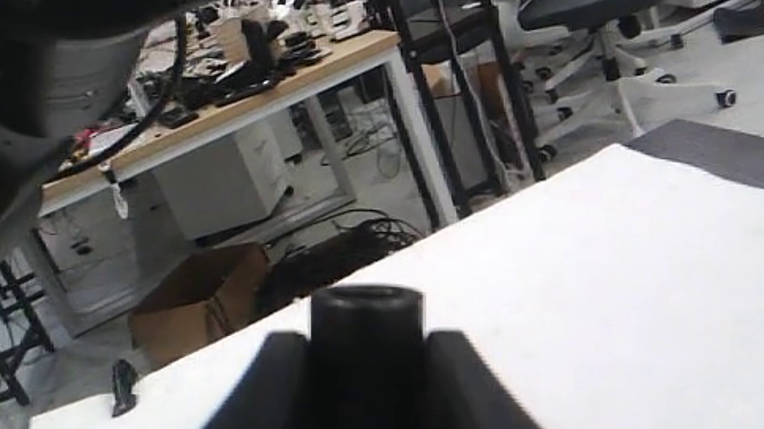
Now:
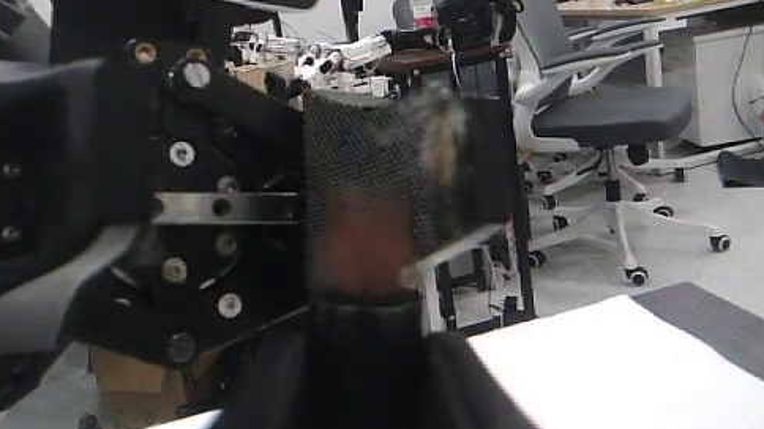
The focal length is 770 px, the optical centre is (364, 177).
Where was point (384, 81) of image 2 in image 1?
[360, 5]
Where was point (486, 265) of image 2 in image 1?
[498, 170]
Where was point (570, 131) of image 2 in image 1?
[558, 18]
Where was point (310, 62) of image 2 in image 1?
[282, 1]
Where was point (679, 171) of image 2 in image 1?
[676, 37]
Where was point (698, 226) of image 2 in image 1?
[702, 86]
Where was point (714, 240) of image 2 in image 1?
[720, 97]
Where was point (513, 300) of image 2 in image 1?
hidden
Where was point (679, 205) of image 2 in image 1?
[681, 71]
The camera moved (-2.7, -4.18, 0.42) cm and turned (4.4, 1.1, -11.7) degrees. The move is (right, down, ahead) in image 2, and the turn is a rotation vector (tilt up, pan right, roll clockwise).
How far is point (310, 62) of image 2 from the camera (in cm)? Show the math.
In image 1: (282, 1)
Lens distortion: small
Corrected for the turn = (282, 1) rotated by (-4.4, -1.1, 11.7) degrees = (299, 47)
Parallax in y = 47 - 62 = -15 px
Pixels from centre = 47 - 177 = -130 px
Depth = (focal length × move down - pixels from centre × move ahead) / parallax = (770 × (-4.18) - (-130) × 0.42) / (-15) = (-3218.6 - (-54.6)) / (-15) = -3164 / (-15) = 210.9 cm
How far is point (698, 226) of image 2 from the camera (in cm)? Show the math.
In image 1: (702, 86)
Lens distortion: small
Corrected for the turn = (702, 86) rotated by (-4.4, -1.1, 11.7) degrees = (689, 214)
Parallax in y = 214 - 226 = -12 px
Pixels from centre = 214 - 177 = 37 px
Depth = (focal length × move down - pixels from centre × move ahead) / parallax = (770 × (-4.18) - 37 × 0.42) / (-12) = (-3218.6 - 15.54) / (-12) = -3234.14 / (-12) = 269.5 cm
